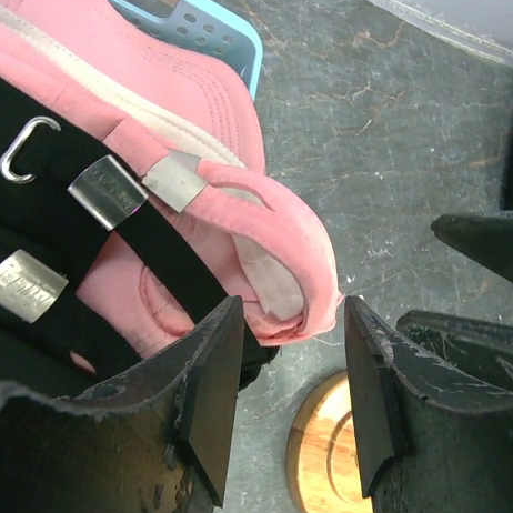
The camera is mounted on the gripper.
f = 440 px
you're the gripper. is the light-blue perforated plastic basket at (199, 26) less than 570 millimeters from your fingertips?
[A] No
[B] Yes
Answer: [B] Yes
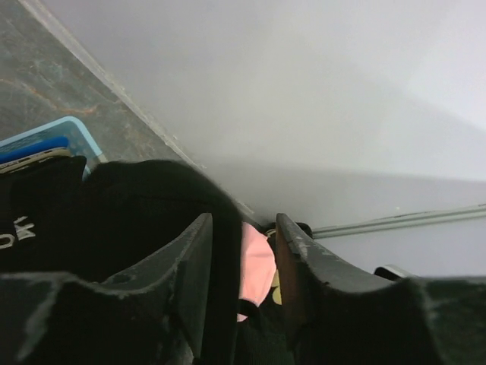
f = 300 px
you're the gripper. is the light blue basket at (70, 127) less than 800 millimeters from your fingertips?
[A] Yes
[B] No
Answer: [A] Yes
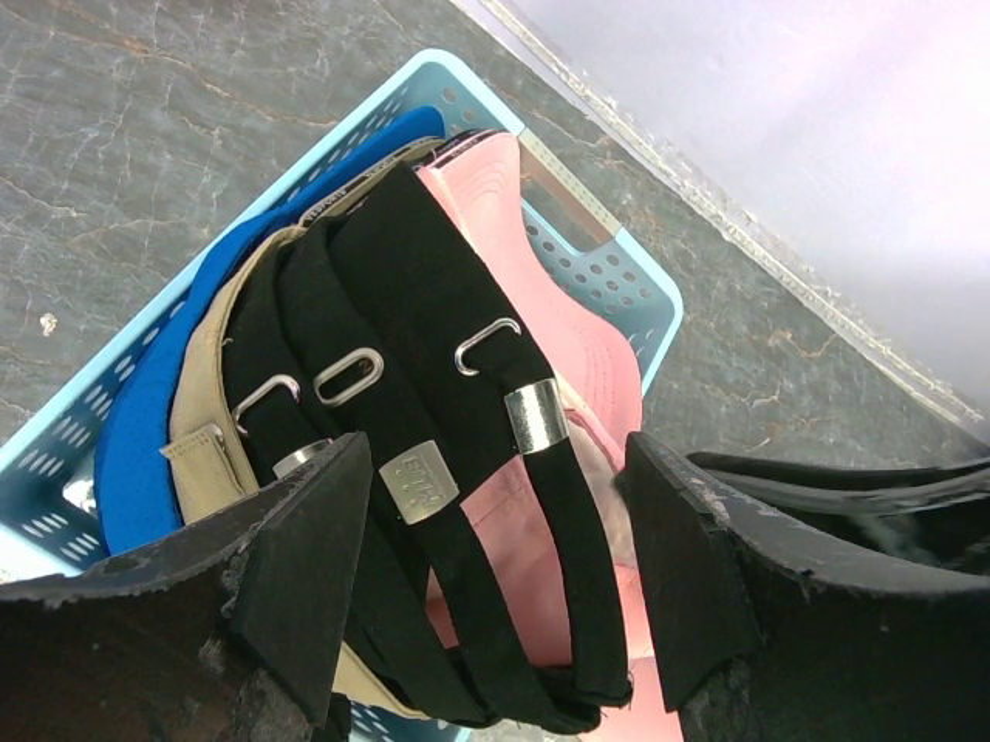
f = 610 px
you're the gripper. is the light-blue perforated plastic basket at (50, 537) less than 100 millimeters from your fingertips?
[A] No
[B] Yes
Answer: [A] No
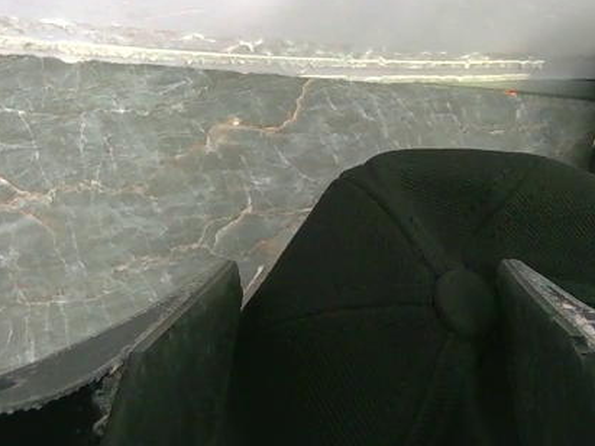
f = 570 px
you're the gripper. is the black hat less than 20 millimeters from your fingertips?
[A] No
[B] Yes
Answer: [A] No
